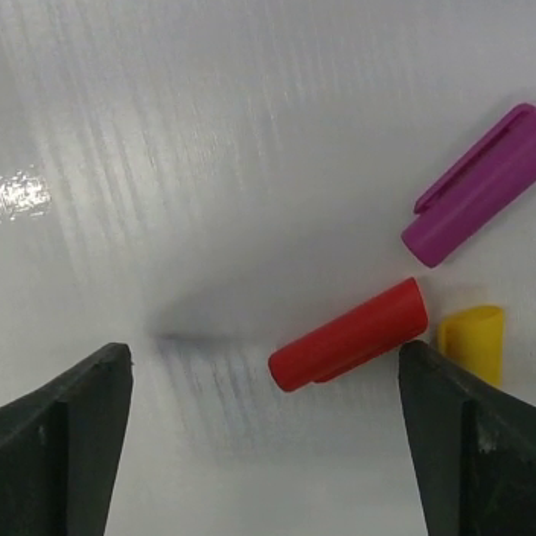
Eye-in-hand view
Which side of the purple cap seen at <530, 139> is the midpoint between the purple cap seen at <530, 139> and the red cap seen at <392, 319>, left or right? left
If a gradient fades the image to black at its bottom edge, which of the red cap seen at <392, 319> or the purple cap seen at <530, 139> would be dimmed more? the red cap
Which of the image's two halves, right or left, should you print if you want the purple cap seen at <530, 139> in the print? right
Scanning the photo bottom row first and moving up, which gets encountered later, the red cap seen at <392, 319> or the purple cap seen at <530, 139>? the purple cap
